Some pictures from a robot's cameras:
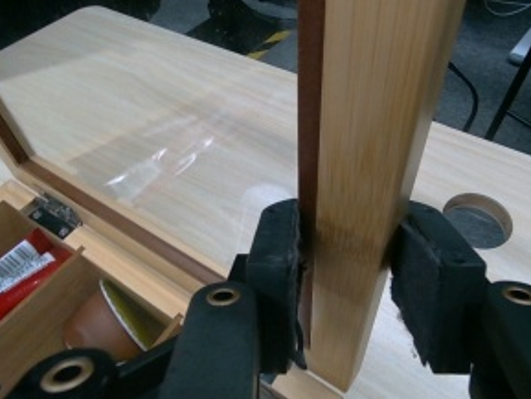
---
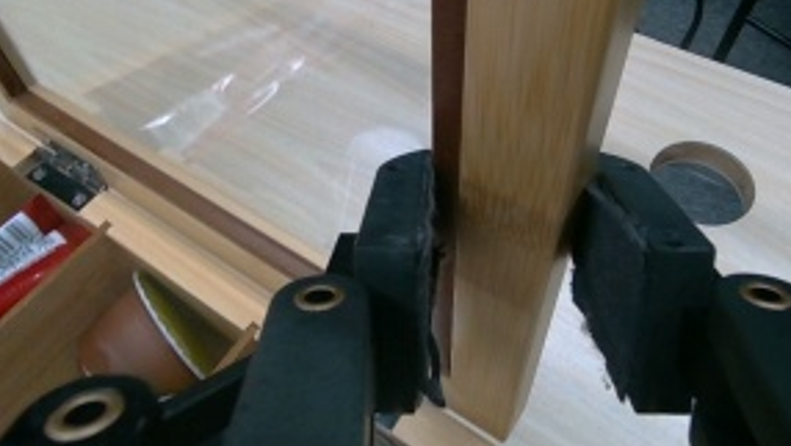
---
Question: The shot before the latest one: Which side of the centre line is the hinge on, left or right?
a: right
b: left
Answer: b: left

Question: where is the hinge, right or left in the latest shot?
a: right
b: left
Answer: b: left

